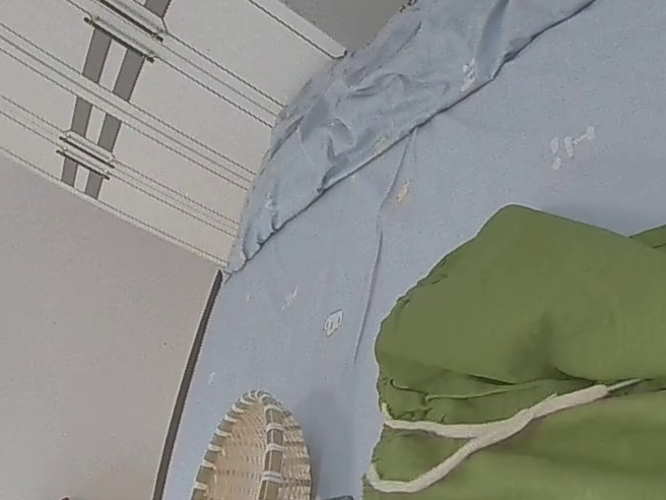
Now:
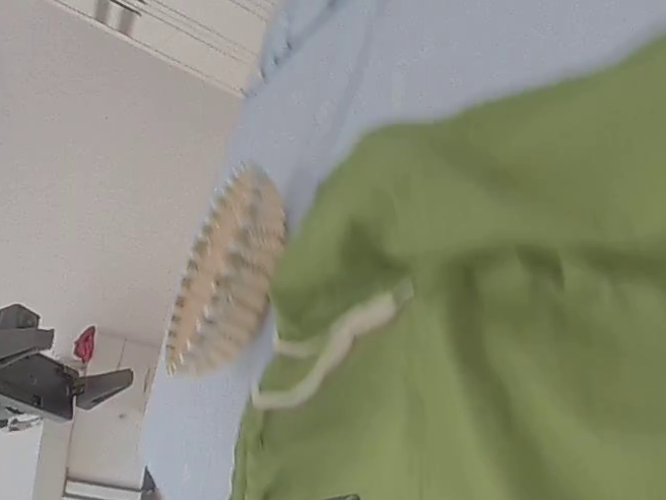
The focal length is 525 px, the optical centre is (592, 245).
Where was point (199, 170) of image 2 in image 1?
[174, 338]
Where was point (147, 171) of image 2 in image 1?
[120, 340]
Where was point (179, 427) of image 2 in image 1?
out of view
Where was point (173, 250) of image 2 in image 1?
[148, 422]
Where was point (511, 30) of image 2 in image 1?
hidden
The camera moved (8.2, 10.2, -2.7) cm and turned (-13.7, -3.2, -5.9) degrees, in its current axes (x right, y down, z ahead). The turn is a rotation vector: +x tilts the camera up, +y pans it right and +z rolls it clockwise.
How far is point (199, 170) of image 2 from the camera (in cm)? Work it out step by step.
In image 1: (174, 338)
Lens distortion: too large to triangulate
Estimated depth ≈ 229.3 cm
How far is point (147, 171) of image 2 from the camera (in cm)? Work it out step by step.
In image 1: (120, 340)
Lens distortion: too large to triangulate
Estimated depth ≈ 209.0 cm
